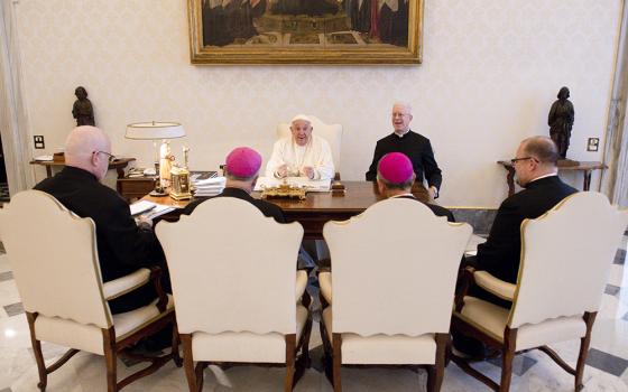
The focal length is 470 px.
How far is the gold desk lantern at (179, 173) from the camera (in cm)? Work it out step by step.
Opposite edges: (183, 147), (187, 199)
True span ≈ 36.8 cm
Span in the image = √((187 - 183)² + (199 - 147)²) = 52 px
Depth = focal length × true span / span in the image = 470 × 36.8 / 52 = 332.6 cm
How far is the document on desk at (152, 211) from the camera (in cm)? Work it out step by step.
Opposite edges: (130, 205), (173, 210)
True span ≈ 27.8 cm
Span in the image = √((173 - 130)² + (210 - 205)²) = 43 px
Depth = focal length × true span / span in the image = 470 × 27.8 / 43 = 303.9 cm
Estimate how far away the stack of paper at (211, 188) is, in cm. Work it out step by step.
Opposite edges: (194, 189), (225, 185)
True span ≈ 23.3 cm
Span in the image = √((225 - 194)² + (189 - 185)²) = 31 px
Depth = focal length × true span / span in the image = 470 × 23.3 / 31 = 353.3 cm
